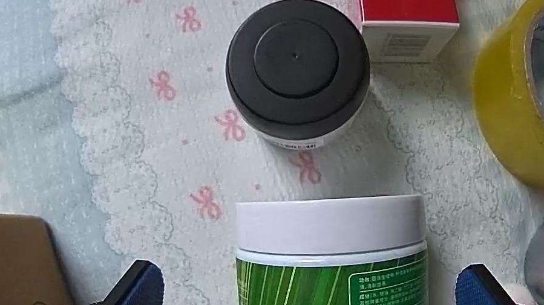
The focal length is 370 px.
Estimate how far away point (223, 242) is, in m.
0.159
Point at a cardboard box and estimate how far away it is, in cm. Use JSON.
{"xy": [13, 301], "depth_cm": 10.9}
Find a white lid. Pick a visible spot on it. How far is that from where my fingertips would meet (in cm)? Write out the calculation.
Where the fingertips would meet: at (310, 260), depth: about 13.1 cm
White lid: at (349, 225), depth: about 10.0 cm
Forward = object depth - fingertip depth = 10.0 - 13.1 = -3.1 cm
Right of the fingertips: about 1.1 cm
Down from the fingertips: about -1.8 cm
Distance = sqrt(forward^2 + right^2 + down^2) = sqrt((-3.1)^2 + 1.1^2 + (-1.8)^2) = 3.7 cm
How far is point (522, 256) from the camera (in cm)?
16.0
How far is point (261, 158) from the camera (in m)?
0.164
